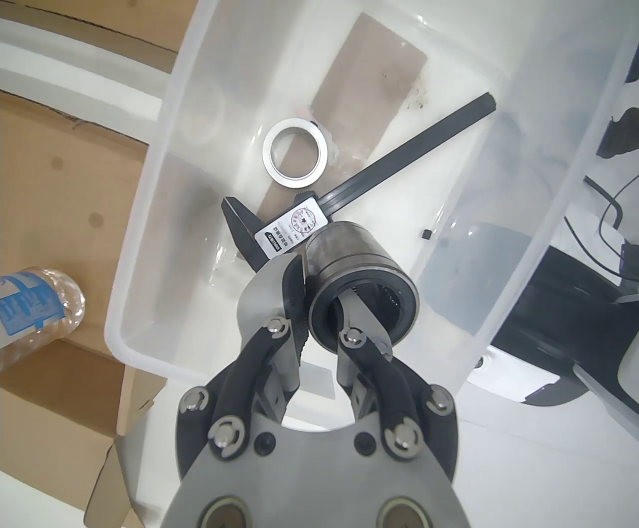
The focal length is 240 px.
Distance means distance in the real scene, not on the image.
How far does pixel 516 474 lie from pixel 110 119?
76.45 inches

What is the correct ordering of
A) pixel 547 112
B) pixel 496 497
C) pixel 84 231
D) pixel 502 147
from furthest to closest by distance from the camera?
pixel 496 497
pixel 84 231
pixel 502 147
pixel 547 112

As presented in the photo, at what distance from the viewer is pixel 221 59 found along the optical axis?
0.11 metres

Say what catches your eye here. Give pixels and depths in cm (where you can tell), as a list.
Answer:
- metal ring (295, 155)
- short metal cylinder (360, 260): 11.5 cm
- black caliper (389, 159): 18.3 cm
- clear plastic tub (145, 214)

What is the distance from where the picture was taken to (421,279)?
0.22 meters

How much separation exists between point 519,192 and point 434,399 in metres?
0.14

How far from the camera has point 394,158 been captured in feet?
0.60

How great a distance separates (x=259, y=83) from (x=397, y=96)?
10.7 cm

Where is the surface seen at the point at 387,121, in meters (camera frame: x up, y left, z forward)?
(0.122, -0.059, 0.186)

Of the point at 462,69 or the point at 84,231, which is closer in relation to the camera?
the point at 462,69

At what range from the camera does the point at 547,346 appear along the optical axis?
650mm

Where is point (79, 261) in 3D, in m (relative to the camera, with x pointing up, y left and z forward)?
(0.012, 0.212, 0.205)

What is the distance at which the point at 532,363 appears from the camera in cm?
65.7

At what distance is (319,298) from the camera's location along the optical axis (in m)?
0.12

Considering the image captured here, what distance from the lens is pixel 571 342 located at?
64.4 cm

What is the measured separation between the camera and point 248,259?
7.44 inches

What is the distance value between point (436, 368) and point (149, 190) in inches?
7.84

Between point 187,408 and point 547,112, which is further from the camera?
point 547,112
